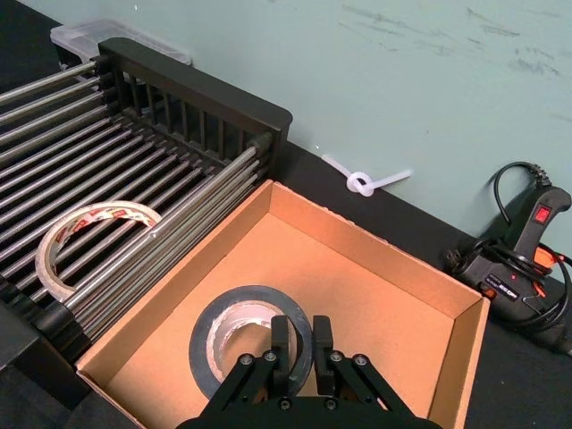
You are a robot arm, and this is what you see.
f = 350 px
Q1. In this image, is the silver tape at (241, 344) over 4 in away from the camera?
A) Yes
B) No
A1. A)

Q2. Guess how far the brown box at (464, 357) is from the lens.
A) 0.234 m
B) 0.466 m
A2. A)

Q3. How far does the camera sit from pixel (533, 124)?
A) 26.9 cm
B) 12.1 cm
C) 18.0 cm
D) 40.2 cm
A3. A)

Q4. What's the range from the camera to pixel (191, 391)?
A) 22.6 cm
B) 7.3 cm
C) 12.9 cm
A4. A)

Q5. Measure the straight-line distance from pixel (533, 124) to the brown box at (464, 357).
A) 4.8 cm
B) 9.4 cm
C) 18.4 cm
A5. C)

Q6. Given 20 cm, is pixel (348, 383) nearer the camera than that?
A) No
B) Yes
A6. B)

